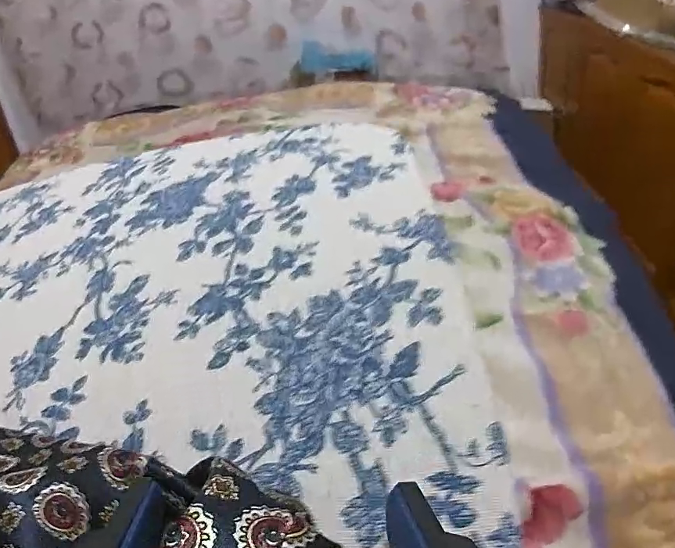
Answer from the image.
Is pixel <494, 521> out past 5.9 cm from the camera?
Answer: Yes
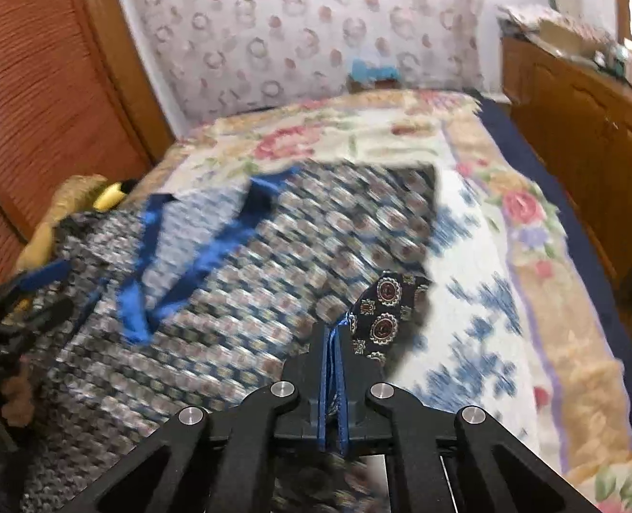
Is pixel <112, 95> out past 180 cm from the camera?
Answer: No
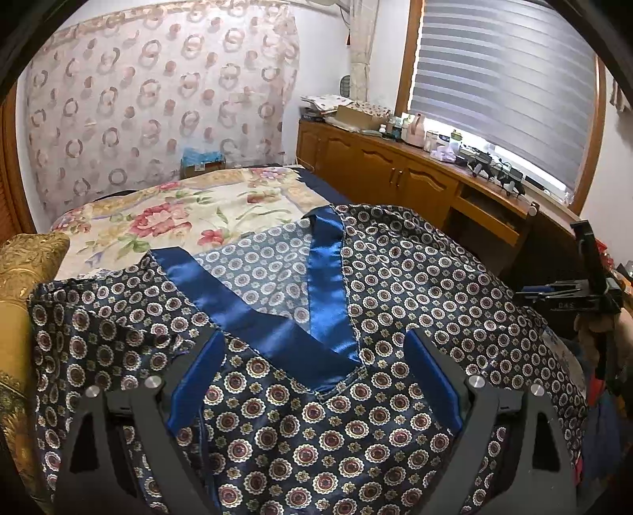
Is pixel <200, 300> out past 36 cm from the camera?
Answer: No
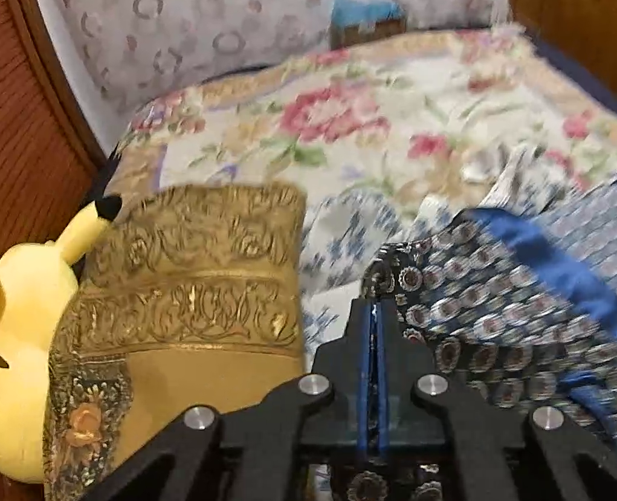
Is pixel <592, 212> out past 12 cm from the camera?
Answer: Yes
